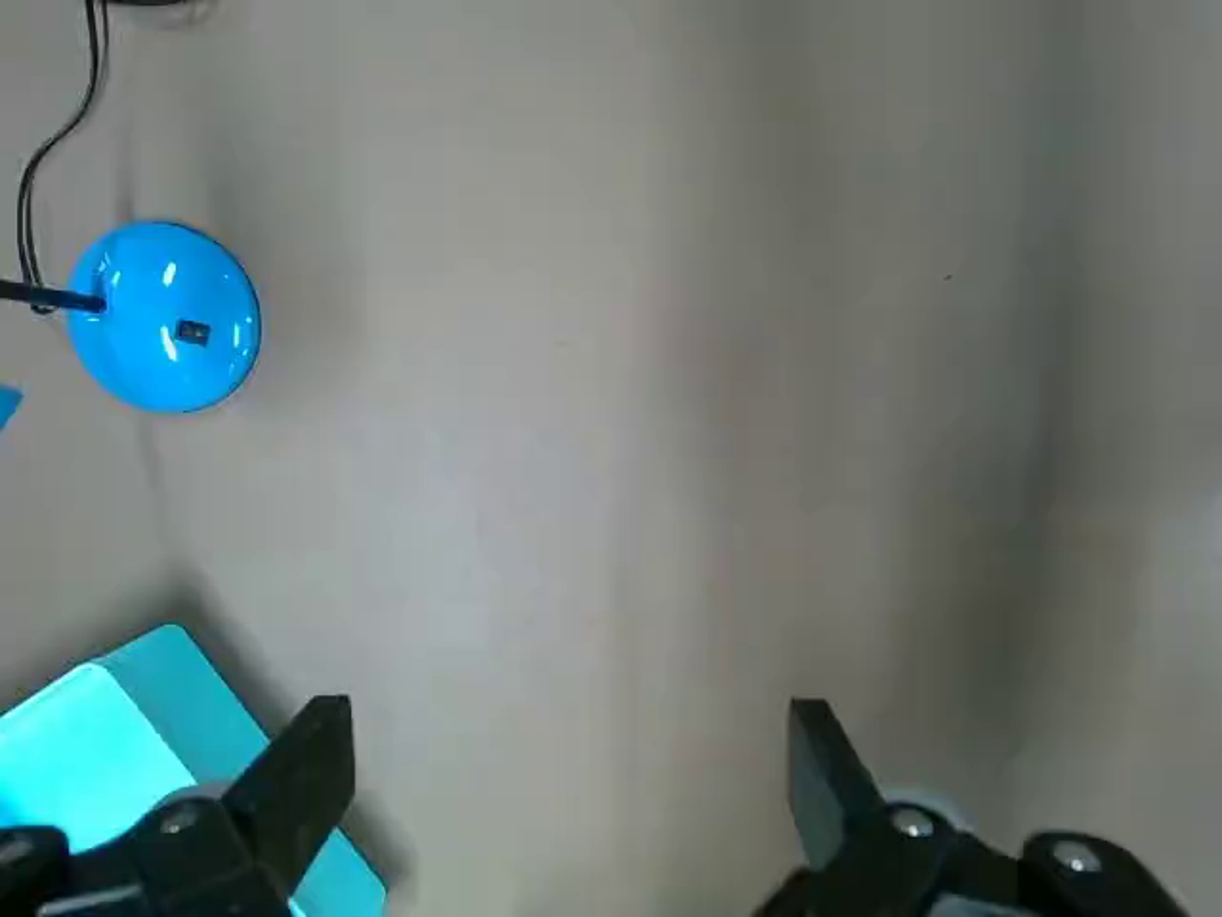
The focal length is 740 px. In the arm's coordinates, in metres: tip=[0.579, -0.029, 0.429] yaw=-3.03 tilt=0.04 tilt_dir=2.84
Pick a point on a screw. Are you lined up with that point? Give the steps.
Screw: pixel (1072, 854)
Where the gripper would land: (592, 454)
Gap right in the image: about 0.063 m
Gap up in the image: about 0.013 m, after correcting for the viewing angle (in raw pixels, the point is below the landing spot)
Image right, in the arm's axes = (cos(yaw), sin(yaw)) = (cos(-3.03), sin(-3.03)) = (-0.994, -0.111)
Image up, in the arm's axes = (-sin(yaw), cos(yaw)) = (0.111, -0.994)
Move = gap right * image right + gap up * image up = 0.063 * (-0.994, -0.111) + 0.013 * (0.111, -0.994) = (-0.061, -0.020) m
Target = tip + move = (0.579, -0.029) + (-0.061, -0.020) = (0.518, -0.049) m
Length of the move = sqrt((-0.061)^2 + (-0.020)^2) = 0.064 m
Lined up (within 0.02 m)? 0.064 >= 0.02, so no
